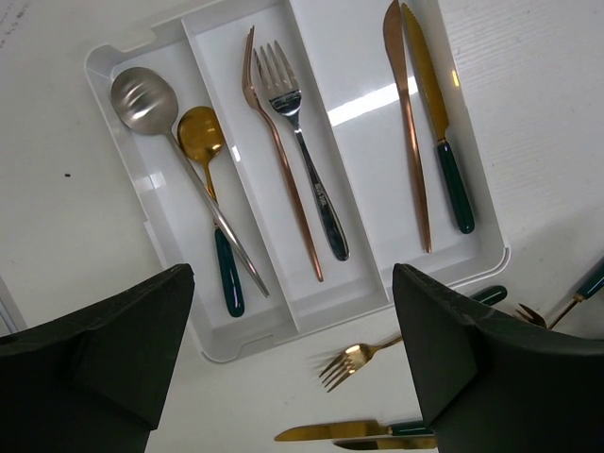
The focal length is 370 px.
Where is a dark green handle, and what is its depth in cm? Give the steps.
Location: (456, 189)
Edge pixels: (441, 142), (469, 232)
Span in pixels = √((469 − 441)² + (232 − 142)²) = 94 px
True span ≈ 8.1 cm
Distance = focal length × true span ÷ span in pixels = 370 × 8.1 ÷ 94 = 31.9 cm
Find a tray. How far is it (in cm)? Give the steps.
Location: (351, 110)
Edge pixels: (142, 208), (464, 103)
Span in pixels = √((464 − 142)² + (208 − 103)²) = 339 px
True span ≈ 26.4 cm
Distance = focal length × true span ÷ span in pixels = 370 × 26.4 ÷ 339 = 28.8 cm
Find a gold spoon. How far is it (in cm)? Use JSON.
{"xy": [200, 132], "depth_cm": 30.1}
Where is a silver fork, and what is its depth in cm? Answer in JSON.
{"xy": [279, 82], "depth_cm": 29.5}
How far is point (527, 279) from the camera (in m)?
0.345
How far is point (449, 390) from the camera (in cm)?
9.2
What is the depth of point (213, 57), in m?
0.300
